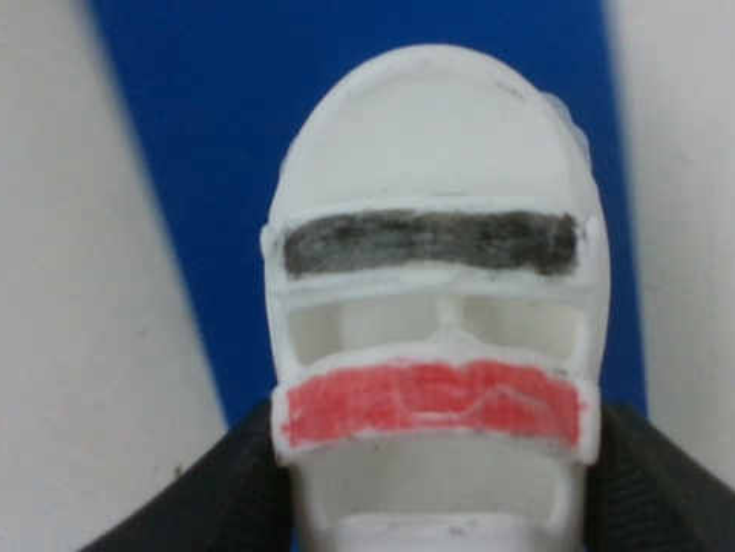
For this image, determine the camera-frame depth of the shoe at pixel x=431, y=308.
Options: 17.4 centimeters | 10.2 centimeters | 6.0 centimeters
10.2 centimeters
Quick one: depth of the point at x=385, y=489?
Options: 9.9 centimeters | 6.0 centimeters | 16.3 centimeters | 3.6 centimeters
9.9 centimeters
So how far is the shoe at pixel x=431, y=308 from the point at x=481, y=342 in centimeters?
0.9 centimeters
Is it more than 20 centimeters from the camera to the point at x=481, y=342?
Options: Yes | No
No
